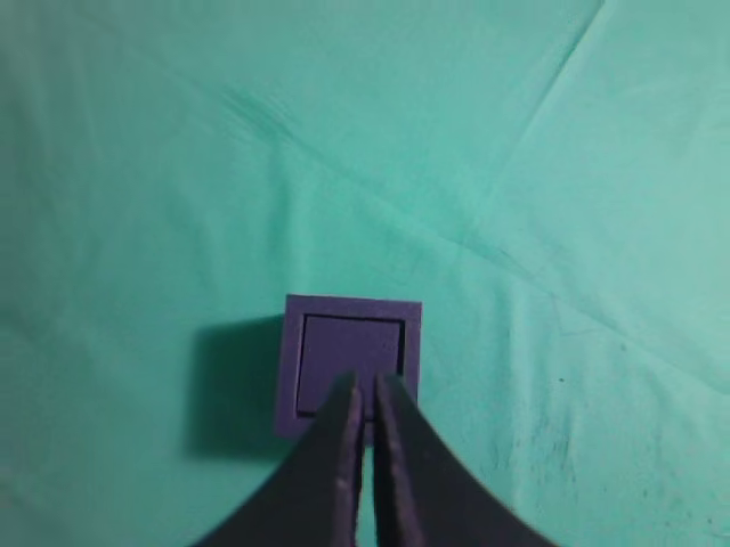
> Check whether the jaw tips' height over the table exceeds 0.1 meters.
Yes.
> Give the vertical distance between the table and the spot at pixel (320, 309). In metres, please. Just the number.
0.081
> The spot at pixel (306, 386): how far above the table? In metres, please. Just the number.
0.078
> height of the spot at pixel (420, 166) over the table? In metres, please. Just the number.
0.000
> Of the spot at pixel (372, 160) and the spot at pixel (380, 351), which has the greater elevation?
spot at pixel (380, 351)
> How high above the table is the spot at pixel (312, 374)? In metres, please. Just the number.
0.078
